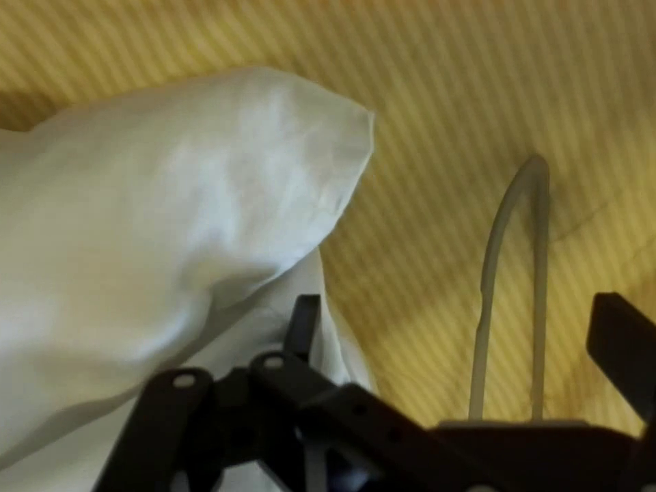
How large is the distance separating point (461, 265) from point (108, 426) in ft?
0.61

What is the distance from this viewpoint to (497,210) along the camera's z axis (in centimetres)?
24.6

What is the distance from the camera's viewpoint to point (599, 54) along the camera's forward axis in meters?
0.20

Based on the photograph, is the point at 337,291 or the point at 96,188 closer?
the point at 96,188

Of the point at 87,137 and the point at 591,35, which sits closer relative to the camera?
the point at 87,137

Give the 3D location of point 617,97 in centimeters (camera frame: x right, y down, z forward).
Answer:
(12.7, -6.5, 21.1)

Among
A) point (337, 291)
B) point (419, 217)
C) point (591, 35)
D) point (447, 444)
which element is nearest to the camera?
point (447, 444)

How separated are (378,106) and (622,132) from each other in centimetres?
11.1

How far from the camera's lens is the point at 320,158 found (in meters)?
0.14

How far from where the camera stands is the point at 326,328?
18.7 centimetres

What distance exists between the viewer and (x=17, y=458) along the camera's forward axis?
0.12 m

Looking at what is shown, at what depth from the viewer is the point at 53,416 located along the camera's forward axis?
0.418ft

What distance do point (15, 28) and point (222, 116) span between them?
0.14 meters

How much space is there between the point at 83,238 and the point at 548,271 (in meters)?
0.22

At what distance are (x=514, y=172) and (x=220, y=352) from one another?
0.533 feet

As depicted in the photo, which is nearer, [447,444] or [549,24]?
[447,444]

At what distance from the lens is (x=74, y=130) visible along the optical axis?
13.2cm

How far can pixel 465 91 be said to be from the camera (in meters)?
0.22

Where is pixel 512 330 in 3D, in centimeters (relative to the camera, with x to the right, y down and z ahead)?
(10.4, 4.8, 27.7)

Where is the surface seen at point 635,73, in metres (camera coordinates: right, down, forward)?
(0.131, -0.074, 0.206)

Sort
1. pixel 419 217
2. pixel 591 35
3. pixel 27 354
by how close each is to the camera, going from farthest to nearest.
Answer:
pixel 419 217 → pixel 591 35 → pixel 27 354

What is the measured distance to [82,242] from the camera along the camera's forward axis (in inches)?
5.06

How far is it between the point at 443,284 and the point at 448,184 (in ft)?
0.19
